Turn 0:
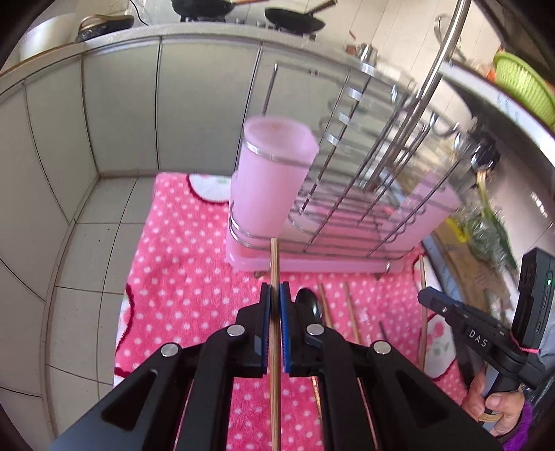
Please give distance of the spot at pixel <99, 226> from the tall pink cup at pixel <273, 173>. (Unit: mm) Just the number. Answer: 971
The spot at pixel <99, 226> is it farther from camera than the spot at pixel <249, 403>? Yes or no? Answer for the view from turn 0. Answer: yes
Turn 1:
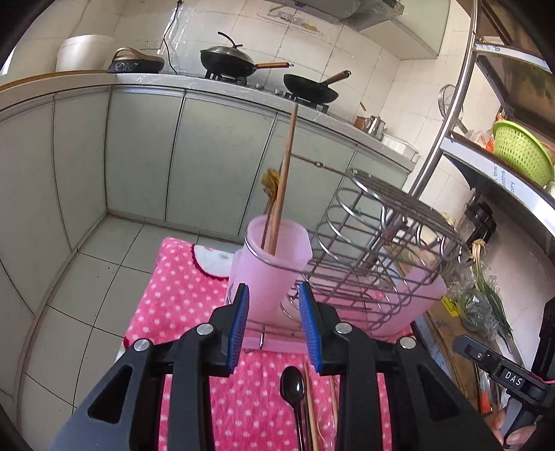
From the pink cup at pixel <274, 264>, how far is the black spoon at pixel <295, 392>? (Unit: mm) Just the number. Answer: 182
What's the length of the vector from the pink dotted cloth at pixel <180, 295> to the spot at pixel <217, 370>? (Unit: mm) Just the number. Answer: 249
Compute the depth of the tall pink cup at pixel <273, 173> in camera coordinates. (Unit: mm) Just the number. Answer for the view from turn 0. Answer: 158
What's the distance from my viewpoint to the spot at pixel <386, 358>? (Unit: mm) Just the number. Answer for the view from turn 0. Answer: 60
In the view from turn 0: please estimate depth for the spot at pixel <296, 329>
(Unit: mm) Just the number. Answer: 82
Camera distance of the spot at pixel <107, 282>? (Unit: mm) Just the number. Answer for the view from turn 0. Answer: 587
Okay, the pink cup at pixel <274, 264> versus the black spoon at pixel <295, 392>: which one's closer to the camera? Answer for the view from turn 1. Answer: pink cup
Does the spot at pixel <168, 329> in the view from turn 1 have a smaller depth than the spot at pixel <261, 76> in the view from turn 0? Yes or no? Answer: yes
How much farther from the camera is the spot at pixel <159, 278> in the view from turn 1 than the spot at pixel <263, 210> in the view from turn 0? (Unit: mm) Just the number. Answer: 82
